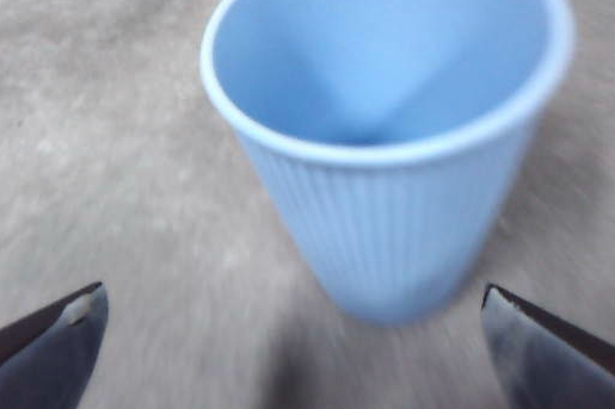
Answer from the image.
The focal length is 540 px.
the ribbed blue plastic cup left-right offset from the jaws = 1 inch to the right
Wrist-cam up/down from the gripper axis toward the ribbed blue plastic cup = Up
